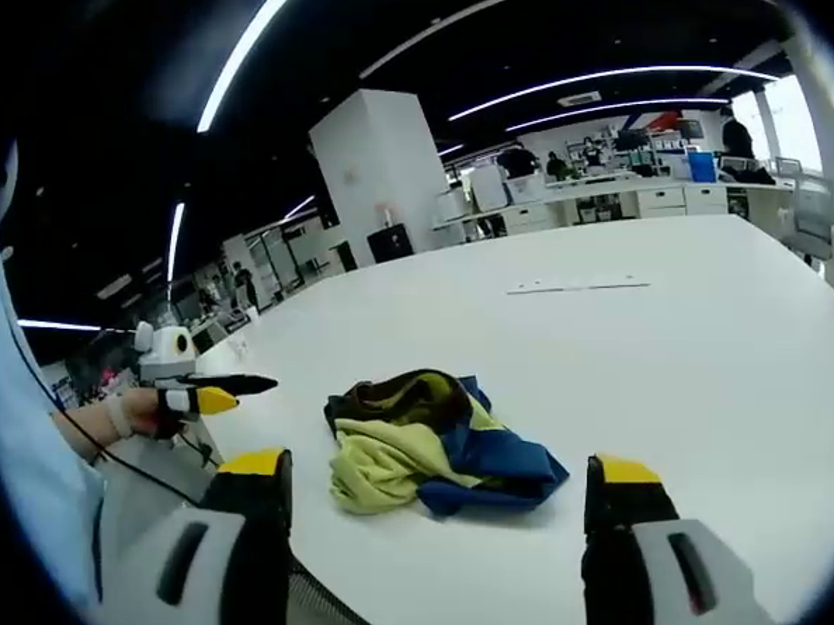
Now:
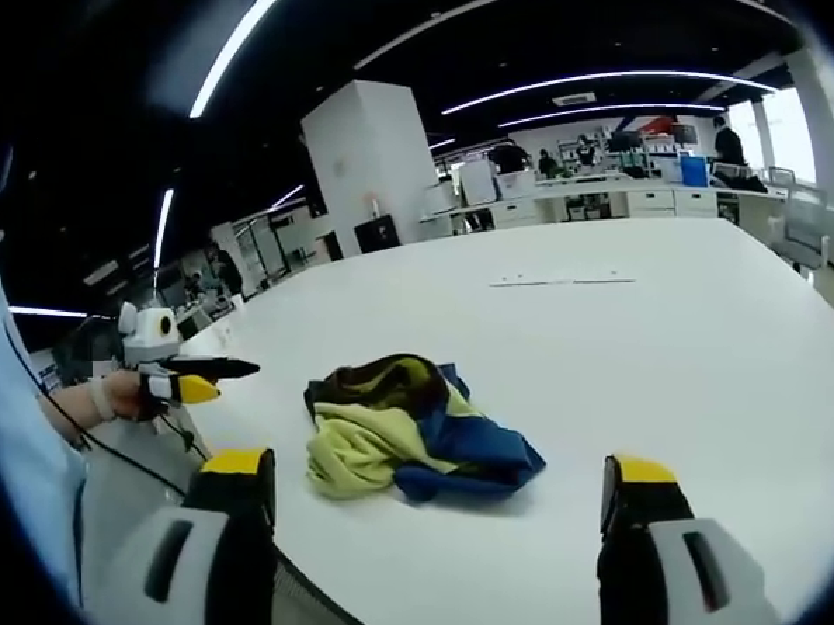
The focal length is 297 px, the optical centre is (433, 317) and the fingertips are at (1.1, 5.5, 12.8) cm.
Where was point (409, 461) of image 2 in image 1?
[433, 476]
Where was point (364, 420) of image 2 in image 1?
[386, 436]
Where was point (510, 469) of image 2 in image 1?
[534, 483]
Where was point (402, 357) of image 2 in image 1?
[423, 372]
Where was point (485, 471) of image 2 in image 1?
[509, 485]
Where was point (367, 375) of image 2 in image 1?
[388, 391]
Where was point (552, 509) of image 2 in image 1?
[575, 520]
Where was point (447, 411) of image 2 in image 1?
[470, 425]
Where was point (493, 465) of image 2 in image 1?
[517, 479]
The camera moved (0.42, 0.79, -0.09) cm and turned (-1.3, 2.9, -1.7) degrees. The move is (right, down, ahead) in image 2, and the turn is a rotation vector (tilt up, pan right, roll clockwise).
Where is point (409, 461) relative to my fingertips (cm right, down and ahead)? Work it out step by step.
Same point in image 1: (433, 476)
Lens distortion: too large to triangulate
Depth ≈ 23.0 cm
Right of the camera ≈ -2.1 cm
Down from the camera ≈ 12.2 cm
Offset = (right, down, depth) - fingertips = (-2.1, 12.2, 23.0) - (1.1, 5.5, 12.8) = (-3.2, 6.7, 10.2) cm
Between the fingers? no
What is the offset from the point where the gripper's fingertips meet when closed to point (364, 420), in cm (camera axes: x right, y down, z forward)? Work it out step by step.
Same point in image 1: (386, 436)
Lens distortion: small
Without the rotation = (386, 436) rotated by (1.3, -2.9, 1.7) degrees = (368, 428)
Disparity in y = 428 - 420 = 8 px, too small to triangulate
Depth ≈ 25.1 cm
Right of the camera ≈ -6.3 cm
Down from the camera ≈ 9.3 cm
Offset = (right, down, depth) - fingertips = (-6.3, 9.3, 25.1) - (1.1, 5.5, 12.8) = (-7.4, 3.8, 12.3) cm
Between the fingers? no
